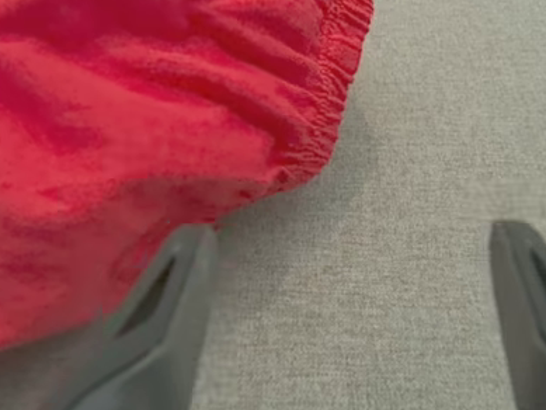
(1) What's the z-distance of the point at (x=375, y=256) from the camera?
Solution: 8.8 inches
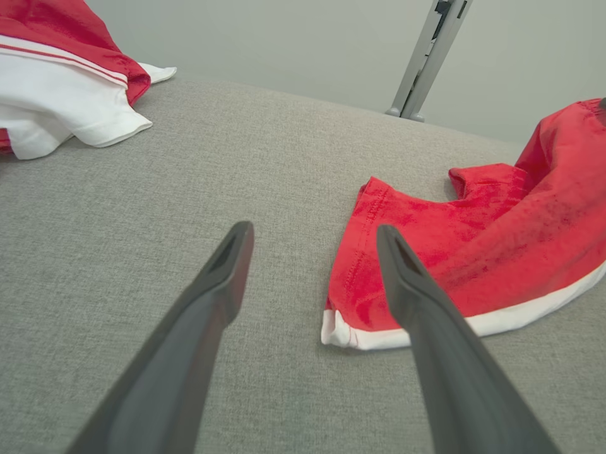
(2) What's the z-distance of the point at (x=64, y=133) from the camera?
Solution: 9.5 inches
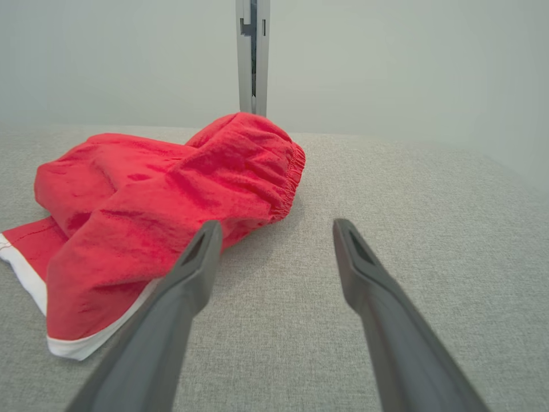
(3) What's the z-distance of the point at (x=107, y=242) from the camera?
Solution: 6.6 inches
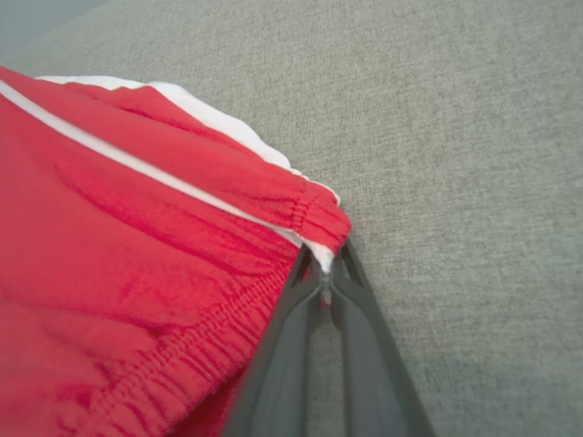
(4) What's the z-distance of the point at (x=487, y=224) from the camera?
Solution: 3.6 inches
